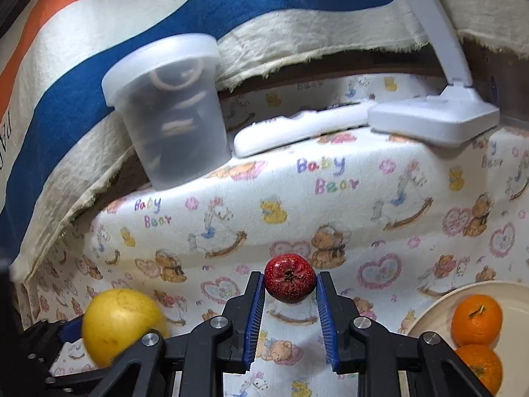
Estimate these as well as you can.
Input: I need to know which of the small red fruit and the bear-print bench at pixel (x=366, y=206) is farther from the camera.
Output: the bear-print bench
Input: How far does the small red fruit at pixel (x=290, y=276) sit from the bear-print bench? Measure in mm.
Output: 71 mm
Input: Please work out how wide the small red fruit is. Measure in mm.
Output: 26 mm
